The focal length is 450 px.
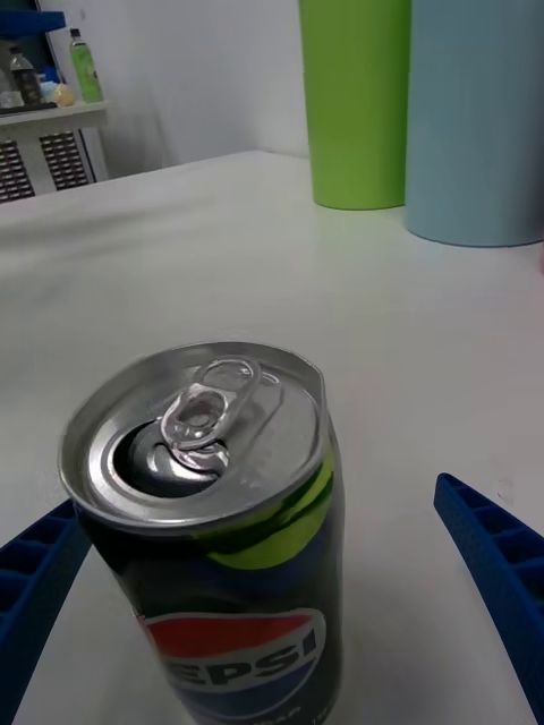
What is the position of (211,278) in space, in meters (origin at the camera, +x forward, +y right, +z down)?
(0.410, -0.051, -0.081)

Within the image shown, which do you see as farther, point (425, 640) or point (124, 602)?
point (124, 602)

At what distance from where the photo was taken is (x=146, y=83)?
149.8cm

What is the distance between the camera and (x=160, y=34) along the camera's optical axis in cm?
124.8

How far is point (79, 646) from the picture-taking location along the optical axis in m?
0.15

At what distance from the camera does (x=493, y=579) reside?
10.3 centimetres

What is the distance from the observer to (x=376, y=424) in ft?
0.74

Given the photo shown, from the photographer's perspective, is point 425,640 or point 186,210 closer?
point 425,640

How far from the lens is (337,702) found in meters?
0.13

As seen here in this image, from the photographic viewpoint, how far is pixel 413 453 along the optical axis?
20.7 centimetres

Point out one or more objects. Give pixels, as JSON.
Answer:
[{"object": "shelf", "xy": [52, 137]}]

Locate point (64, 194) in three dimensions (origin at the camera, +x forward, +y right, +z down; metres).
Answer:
(0.821, -0.378, -0.319)

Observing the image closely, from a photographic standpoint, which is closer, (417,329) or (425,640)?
(425,640)

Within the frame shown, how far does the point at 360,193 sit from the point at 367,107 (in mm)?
90

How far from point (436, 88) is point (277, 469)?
0.40 metres

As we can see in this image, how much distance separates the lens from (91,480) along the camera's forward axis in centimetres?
7.8

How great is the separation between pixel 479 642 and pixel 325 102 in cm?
51.6

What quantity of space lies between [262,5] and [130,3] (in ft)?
2.74
